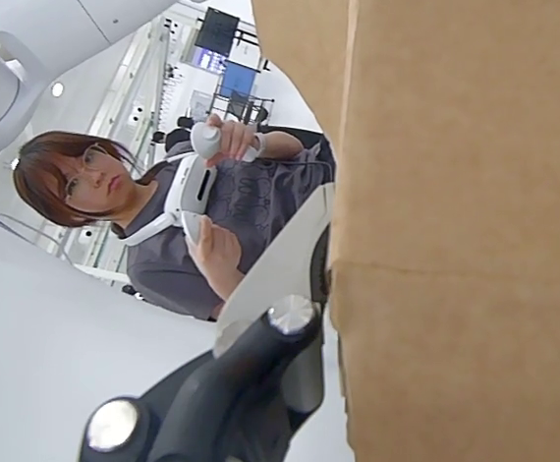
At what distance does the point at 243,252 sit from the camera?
3.031 ft

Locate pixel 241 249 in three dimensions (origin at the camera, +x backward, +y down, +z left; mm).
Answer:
(-917, 28, 74)

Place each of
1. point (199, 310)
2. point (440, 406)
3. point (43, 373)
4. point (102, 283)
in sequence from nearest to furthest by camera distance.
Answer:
point (440, 406) → point (43, 373) → point (102, 283) → point (199, 310)

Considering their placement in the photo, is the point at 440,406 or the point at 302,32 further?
the point at 302,32

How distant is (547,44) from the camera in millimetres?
86

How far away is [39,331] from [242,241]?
0.58 meters

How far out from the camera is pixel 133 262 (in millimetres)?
989

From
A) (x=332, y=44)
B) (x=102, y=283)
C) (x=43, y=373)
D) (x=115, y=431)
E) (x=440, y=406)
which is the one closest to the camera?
(x=440, y=406)

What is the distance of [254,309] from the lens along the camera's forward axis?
93 mm

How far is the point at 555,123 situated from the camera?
0.07 metres

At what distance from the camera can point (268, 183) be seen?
0.94 metres

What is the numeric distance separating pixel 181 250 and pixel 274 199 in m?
0.20

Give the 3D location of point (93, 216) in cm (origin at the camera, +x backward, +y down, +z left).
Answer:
(-97.2, -3.4, 35.9)

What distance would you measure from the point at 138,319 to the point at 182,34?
598.2 cm

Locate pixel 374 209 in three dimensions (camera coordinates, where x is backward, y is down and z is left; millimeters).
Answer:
(-68, -3, -14)

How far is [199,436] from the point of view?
0.07m

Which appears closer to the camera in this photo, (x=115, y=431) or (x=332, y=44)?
(x=115, y=431)

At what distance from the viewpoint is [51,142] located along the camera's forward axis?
0.92 metres

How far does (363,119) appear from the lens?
7.9 cm

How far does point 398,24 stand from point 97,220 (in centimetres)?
97.0

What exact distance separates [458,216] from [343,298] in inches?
0.82

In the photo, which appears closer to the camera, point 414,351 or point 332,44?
point 414,351

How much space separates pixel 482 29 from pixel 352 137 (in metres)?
0.04
